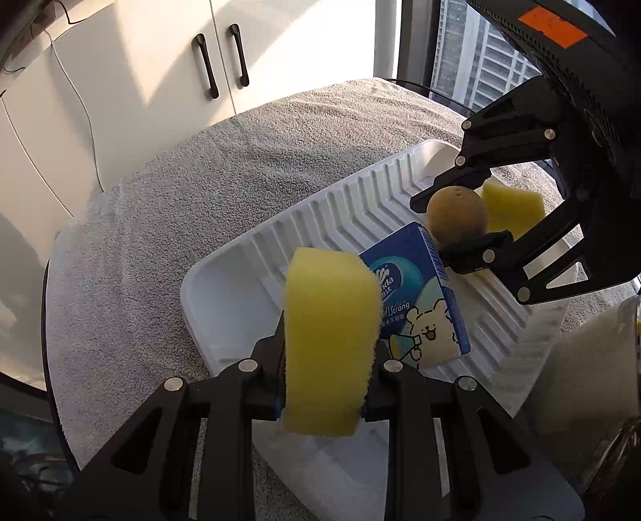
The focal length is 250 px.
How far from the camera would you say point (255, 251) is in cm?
about 16.2 centimeters
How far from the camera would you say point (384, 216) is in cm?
about 19.9 centimeters
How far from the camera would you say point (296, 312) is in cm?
about 7.0 centimeters
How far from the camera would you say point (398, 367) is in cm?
about 7.8 centimeters
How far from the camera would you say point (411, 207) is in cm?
about 15.9 centimeters
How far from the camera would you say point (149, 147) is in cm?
about 33.5 centimeters
